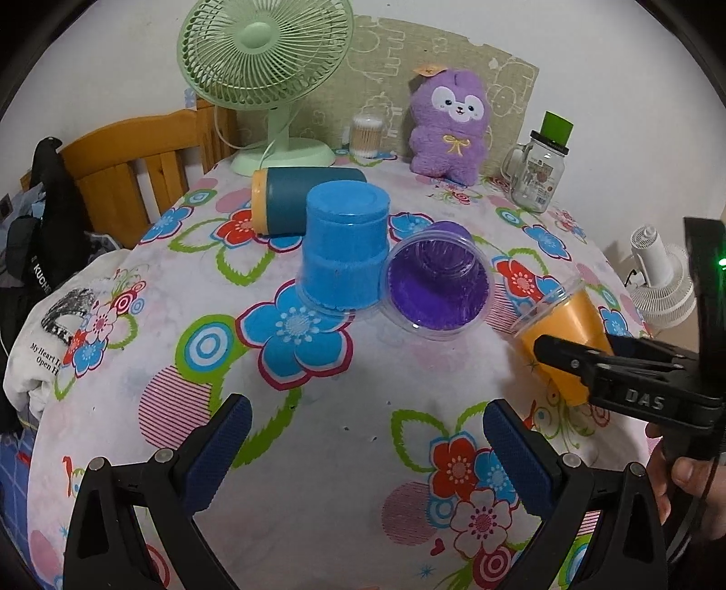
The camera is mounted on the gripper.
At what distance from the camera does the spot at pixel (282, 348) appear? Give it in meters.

around 0.182 meters

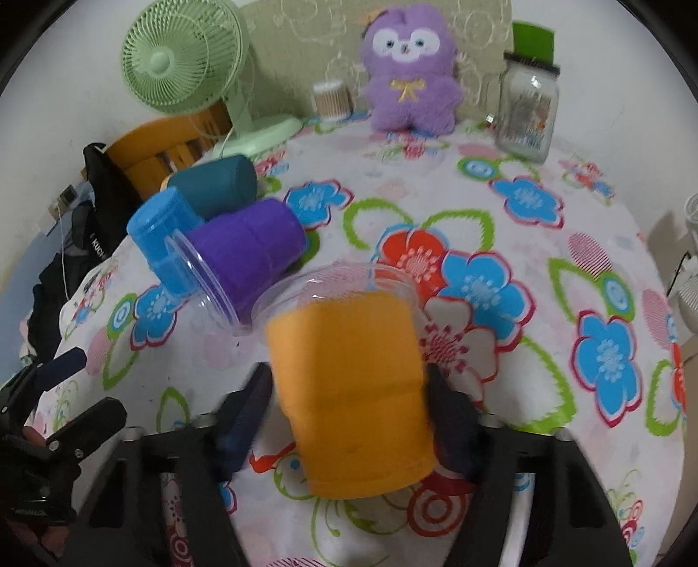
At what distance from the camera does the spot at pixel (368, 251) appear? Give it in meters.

around 0.198 meters

